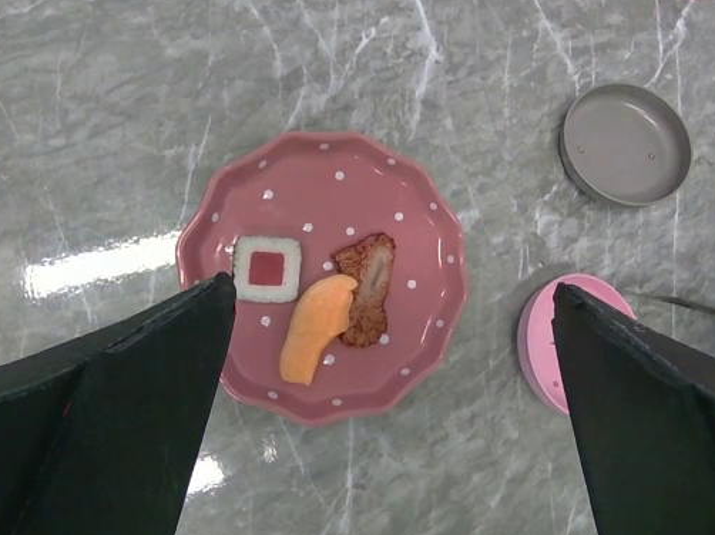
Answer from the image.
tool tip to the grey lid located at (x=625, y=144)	395 millimetres
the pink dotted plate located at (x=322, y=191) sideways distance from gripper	Left 61 millimetres
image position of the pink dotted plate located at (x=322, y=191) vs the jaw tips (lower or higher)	Higher
